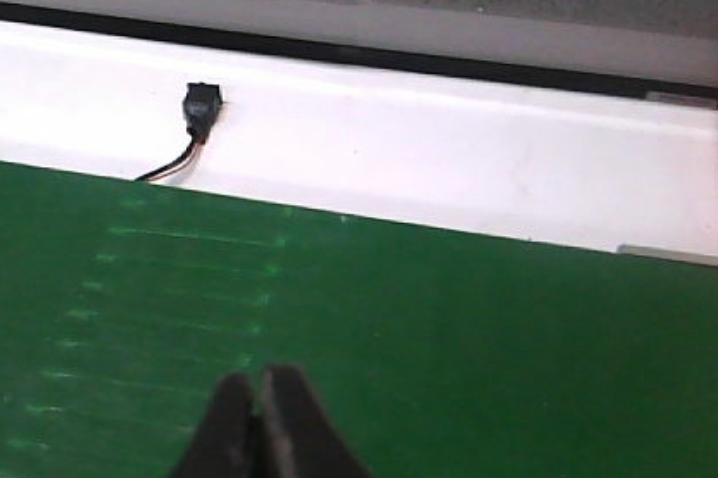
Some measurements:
Direction to move the gripper sideways, away from the green conveyor belt at <585, 420>: left.
The depth of the small black connector at <201, 100> relative to the green conveyor belt at <585, 420>, from the camera's perspective: farther.
The small black connector at <201, 100> is out of line with the gripper, and to fix that it must be moved in the image to the right.
The vertical direction in the picture that takes the green conveyor belt at <585, 420> to the small black connector at <201, 100> is up.
